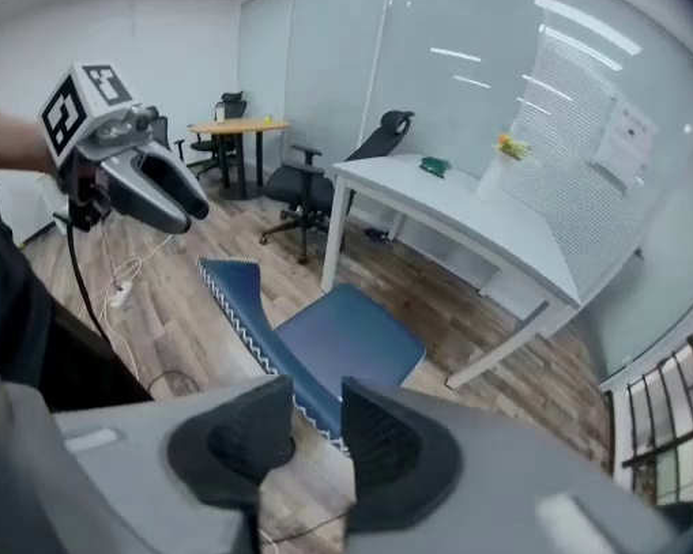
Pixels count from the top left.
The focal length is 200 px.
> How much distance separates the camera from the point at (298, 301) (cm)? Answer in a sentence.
It's roughly 119.7 centimetres from the lens.
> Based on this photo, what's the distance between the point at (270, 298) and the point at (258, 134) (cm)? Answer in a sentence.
It's about 184.0 centimetres.
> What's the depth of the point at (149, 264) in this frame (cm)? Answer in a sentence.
The point at (149, 264) sits about 107.0 centimetres away.
